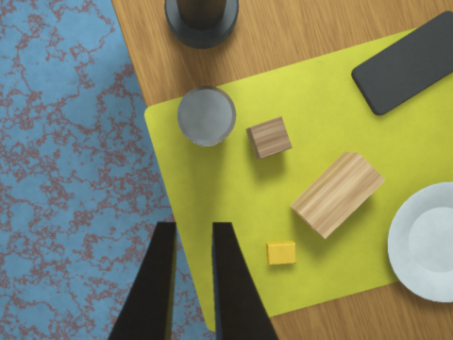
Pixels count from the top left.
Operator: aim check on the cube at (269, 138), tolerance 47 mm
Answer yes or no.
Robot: No
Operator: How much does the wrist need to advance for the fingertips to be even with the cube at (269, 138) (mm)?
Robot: 270
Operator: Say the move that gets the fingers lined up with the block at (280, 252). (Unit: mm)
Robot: 104 to the right, 218 down
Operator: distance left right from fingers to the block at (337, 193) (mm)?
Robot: 163 to the right
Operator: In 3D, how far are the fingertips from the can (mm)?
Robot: 196
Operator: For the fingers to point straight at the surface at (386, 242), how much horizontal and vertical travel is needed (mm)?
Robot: 245 to the right, 215 down
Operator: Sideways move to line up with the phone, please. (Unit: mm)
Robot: 269 to the right
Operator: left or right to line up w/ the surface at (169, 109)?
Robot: left
